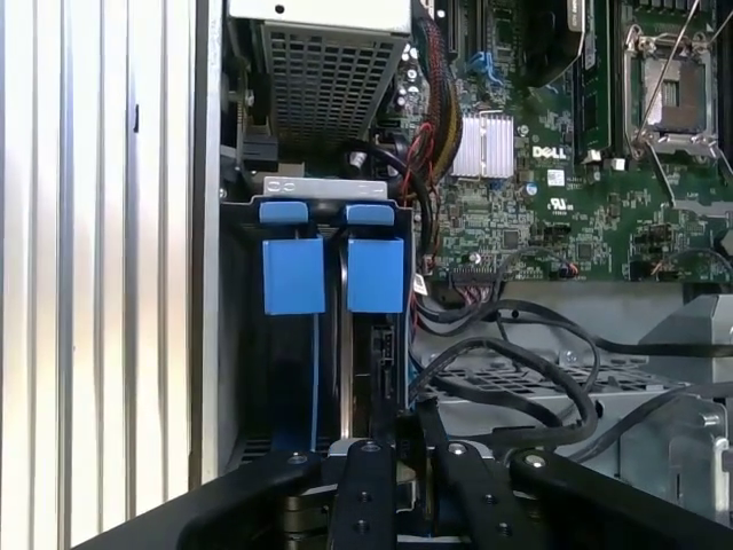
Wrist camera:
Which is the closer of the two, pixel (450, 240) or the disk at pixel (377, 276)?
Pretty sure it's the disk at pixel (377, 276).
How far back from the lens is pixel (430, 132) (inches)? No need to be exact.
About 10 inches from the camera.
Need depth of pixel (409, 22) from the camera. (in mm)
I'd say 159 millimetres.
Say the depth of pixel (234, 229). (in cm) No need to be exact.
Pixel (234, 229) sits about 17 centimetres away.
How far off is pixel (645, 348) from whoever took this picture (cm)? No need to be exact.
The camera is 29 centimetres from pixel (645, 348).
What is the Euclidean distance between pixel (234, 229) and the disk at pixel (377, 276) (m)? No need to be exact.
Estimated: 0.06 metres.
